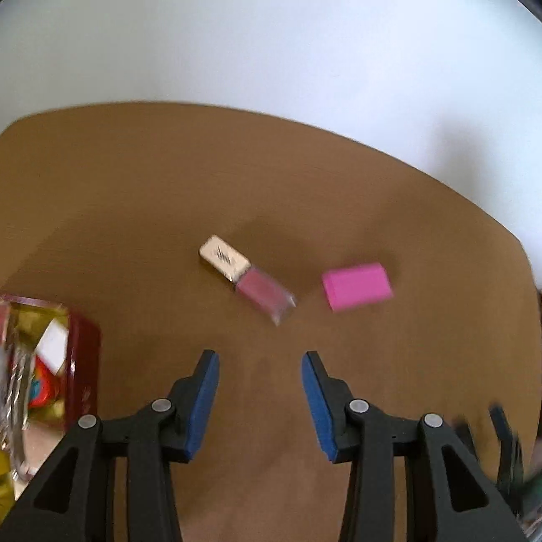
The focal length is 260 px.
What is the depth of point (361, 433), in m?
0.063
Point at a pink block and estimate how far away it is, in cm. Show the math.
Position in the image: (358, 286)
Edge pixels: (353, 266), (361, 305)
Apparent size = sqrt((361 - 353)^2 + (305 - 266)^2) = 40 px
Physical size: about 3.7 cm
Distance from the camera = focal length * physical size / apparent size = 260 * 3.7 / 40 = 24.1 cm
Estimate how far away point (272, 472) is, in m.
0.175
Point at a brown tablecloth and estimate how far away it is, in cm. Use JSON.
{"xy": [97, 200], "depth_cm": 22.9}
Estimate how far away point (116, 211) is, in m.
0.228
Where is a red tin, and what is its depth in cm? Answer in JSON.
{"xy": [85, 375], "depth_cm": 14.7}
